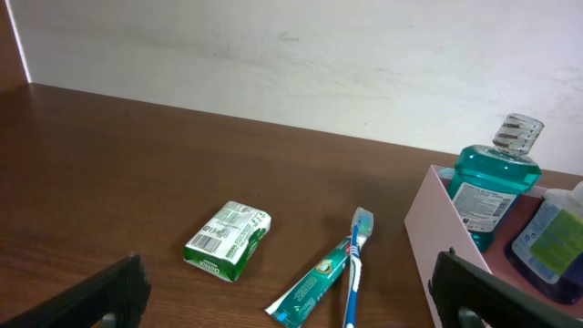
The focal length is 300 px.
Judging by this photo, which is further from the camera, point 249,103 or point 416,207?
point 249,103

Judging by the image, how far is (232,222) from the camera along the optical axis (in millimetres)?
307

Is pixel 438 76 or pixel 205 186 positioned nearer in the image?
pixel 205 186

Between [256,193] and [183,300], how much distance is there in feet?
0.577

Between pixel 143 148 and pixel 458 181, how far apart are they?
0.442m

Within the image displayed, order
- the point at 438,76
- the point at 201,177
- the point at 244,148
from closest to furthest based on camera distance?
the point at 201,177
the point at 244,148
the point at 438,76

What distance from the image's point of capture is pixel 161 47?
56.0cm

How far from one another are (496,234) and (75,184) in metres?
0.533

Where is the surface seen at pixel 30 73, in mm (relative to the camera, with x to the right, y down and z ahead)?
(-534, -187, 598)

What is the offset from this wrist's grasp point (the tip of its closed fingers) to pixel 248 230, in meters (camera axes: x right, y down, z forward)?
(-0.044, 0.034, 0.207)

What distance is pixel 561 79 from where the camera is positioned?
55.2cm

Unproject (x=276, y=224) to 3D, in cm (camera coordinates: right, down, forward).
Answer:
(-1.9, 7.3, 36.2)

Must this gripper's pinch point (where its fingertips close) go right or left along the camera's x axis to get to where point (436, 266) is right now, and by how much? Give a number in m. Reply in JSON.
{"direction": "right", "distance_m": 0.047}

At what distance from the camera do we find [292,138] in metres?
0.577

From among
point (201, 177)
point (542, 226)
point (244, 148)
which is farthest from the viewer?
point (244, 148)

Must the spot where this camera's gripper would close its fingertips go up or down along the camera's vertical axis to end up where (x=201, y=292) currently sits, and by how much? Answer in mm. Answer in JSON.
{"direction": "down", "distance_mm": 82}

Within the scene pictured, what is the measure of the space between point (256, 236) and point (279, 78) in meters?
0.361

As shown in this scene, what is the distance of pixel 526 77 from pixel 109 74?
2.667ft

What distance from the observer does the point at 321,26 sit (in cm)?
52.8

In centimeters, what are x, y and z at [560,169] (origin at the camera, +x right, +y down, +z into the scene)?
(59.5, 1.1, 64.8)

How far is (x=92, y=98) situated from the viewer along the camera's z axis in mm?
591

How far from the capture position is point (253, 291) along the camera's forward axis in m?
0.278

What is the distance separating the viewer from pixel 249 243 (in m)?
0.297

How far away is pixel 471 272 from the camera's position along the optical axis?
0.251 feet

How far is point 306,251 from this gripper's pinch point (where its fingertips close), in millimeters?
246

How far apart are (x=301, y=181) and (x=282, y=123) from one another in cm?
21.1
